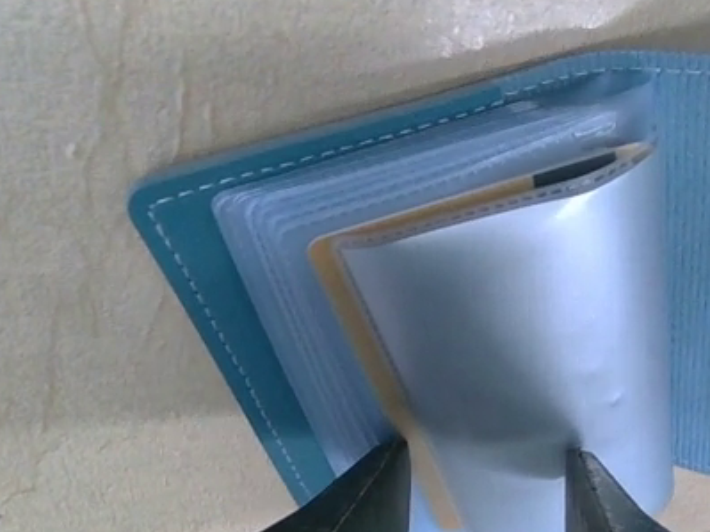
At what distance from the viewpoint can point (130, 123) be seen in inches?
4.79

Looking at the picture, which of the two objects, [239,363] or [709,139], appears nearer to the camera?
[709,139]

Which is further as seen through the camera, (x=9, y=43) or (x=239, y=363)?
(x=239, y=363)

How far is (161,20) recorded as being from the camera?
114 millimetres

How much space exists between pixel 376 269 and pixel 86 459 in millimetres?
74

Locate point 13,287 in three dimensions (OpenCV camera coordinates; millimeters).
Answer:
(-53, 4, 135)

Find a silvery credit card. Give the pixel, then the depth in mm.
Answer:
(516,347), 129 mm

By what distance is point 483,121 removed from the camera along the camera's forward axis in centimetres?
11.9

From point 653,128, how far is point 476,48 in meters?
0.031

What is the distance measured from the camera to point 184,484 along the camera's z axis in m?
0.167

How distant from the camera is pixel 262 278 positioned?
13.0 cm

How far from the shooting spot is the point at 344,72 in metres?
0.120

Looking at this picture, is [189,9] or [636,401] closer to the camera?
[189,9]

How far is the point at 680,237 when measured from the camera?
0.129 metres

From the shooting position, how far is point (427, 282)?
124mm

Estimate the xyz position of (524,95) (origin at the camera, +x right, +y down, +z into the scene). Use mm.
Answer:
(27, -27, 120)

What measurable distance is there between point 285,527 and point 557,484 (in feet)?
0.226

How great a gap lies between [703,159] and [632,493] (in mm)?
73
